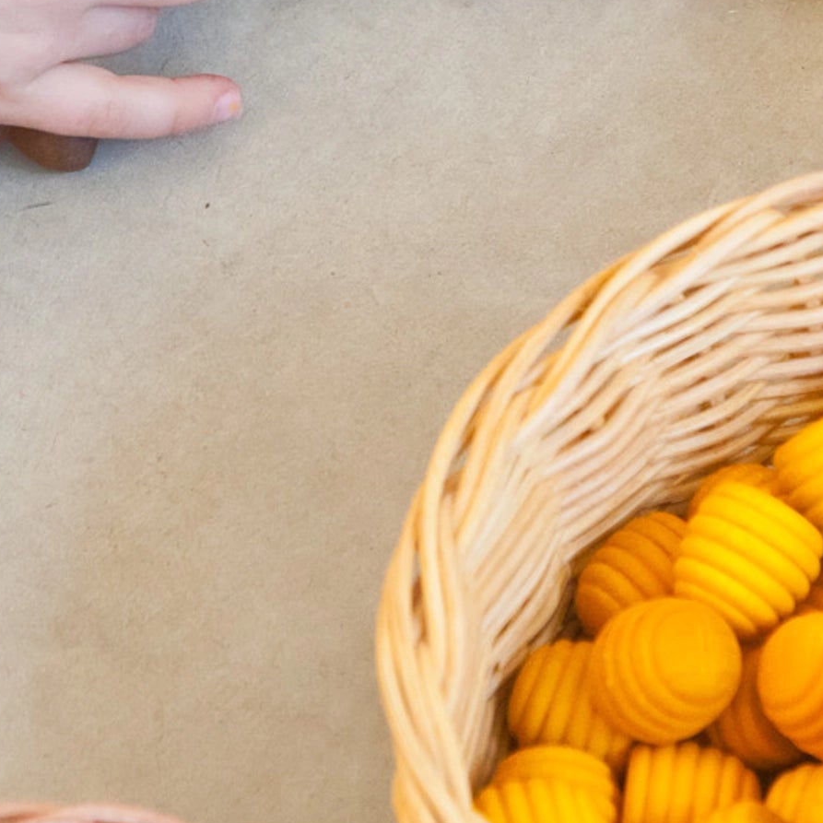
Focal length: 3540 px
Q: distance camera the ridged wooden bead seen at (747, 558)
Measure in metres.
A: 0.533 metres
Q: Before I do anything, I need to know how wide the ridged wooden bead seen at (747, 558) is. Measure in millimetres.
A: 23 millimetres
